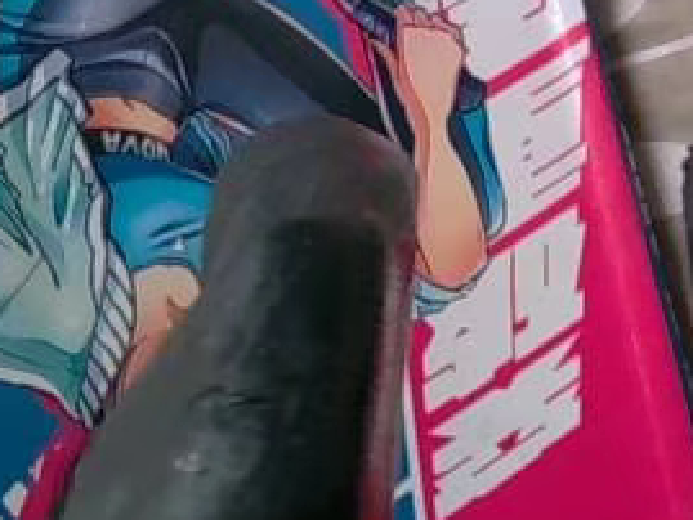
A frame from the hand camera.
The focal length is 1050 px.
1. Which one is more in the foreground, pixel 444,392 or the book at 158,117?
Pixel 444,392
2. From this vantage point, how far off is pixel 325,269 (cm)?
7.1 centimetres
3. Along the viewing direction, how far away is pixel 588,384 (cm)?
18.2 centimetres
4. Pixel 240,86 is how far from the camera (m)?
0.220 metres
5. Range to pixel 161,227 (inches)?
8.4 inches
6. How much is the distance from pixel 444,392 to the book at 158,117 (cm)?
8.4 centimetres
